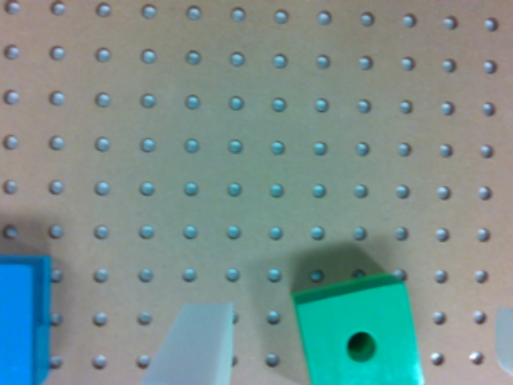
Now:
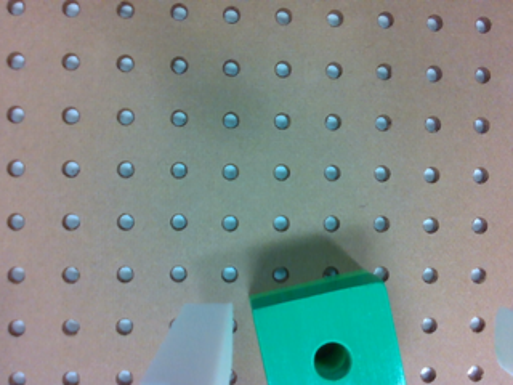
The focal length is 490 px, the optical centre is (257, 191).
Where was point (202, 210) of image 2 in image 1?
[253, 223]
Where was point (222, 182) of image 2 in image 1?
[269, 199]
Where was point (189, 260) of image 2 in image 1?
[242, 264]
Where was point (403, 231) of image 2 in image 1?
[419, 240]
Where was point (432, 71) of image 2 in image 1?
[446, 106]
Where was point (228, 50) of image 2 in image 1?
[275, 89]
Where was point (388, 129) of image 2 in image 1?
[409, 154]
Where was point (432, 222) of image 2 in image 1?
[444, 232]
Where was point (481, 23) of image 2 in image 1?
[489, 65]
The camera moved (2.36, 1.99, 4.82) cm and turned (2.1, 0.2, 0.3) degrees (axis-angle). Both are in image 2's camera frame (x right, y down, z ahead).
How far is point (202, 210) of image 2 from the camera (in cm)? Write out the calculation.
Match in image 1: (253, 223)
Lens distortion: small
Corrected for the turn = (253, 223) rotated by (-2.1, -0.2, -0.3) degrees = (251, 241)
Parallax in x = 251 − 202 = 49 px
Pixels from centre = 251 − 257 = -6 px
Depth = (focal length × move right − pixels from centre × move ahead) ÷ parallax = (490 × 2.36 − (-6) × 4.82) ÷ 49 = (1156.4 − (-28.92)) ÷ 49 = 1185.32 ÷ 49 = 24.2 cm
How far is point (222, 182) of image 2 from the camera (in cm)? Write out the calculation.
Match in image 1: (269, 199)
Lens distortion: small
Corrected for the turn = (269, 199) rotated by (-2.1, -0.2, -0.3) degrees = (267, 217)
Parallax in x = 267 − 222 = 45 px
Pixels from centre = 267 − 257 = 10 px
Depth = (focal length × move right − pixels from centre × move ahead) ÷ parallax = (490 × 2.36 − 10 × 4.82) ÷ 45 = (1156.4 − 48.2) ÷ 45 = 1108.2 ÷ 45 = 24.6 cm
